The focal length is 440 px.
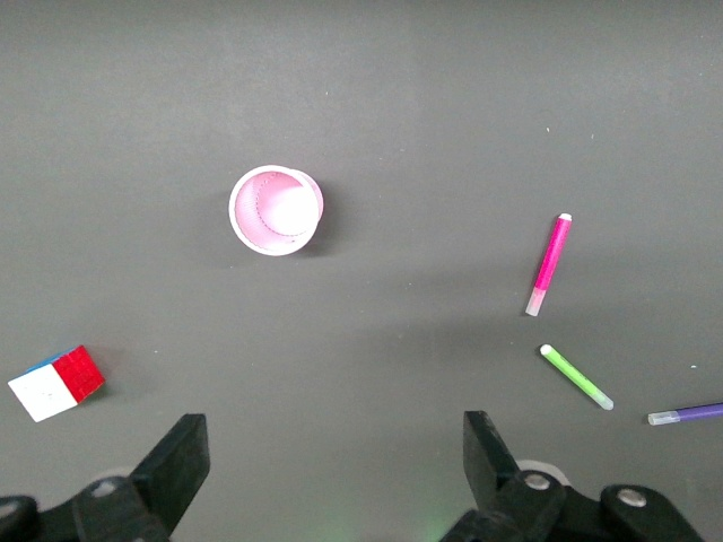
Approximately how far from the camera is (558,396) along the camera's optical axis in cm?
59.7

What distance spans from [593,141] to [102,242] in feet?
2.012

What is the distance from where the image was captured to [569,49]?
49.5cm

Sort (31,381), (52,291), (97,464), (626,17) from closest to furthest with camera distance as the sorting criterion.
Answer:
(626,17) → (31,381) → (52,291) → (97,464)

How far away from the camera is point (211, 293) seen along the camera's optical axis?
1.837 feet

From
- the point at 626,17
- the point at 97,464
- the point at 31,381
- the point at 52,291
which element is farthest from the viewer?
the point at 97,464

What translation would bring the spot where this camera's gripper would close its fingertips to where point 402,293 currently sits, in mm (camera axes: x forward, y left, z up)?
(397, -59, 40)

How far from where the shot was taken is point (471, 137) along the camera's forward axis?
51.7cm

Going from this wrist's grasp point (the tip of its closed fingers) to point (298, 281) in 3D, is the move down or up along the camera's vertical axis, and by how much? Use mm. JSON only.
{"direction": "up", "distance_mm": 55}

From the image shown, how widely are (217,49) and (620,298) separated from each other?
58.1 cm

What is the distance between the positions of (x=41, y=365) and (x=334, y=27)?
54.2cm

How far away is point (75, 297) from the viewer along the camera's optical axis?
1.835 feet

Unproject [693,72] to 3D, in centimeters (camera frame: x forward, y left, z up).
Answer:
(50.2, -37.9, 23.5)

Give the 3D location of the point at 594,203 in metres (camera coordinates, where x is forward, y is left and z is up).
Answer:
(0.537, -0.283, 0.089)

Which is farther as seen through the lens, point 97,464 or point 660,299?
point 97,464

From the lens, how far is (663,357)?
0.585m

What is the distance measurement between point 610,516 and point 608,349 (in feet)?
1.841

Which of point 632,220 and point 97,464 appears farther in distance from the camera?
point 97,464

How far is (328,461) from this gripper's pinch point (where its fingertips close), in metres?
0.499

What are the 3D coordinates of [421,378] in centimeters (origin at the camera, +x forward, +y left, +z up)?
(59.0, -7.7, -13.9)

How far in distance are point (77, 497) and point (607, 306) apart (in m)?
0.603

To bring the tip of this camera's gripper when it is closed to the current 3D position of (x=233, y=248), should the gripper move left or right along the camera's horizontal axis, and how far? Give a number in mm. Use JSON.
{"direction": "left", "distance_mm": 154}

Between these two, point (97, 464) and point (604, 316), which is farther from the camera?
point (97, 464)

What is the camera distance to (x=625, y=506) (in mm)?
94

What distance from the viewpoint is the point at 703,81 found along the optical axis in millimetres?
505

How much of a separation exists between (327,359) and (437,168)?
283 millimetres

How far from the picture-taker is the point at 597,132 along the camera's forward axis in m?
0.517
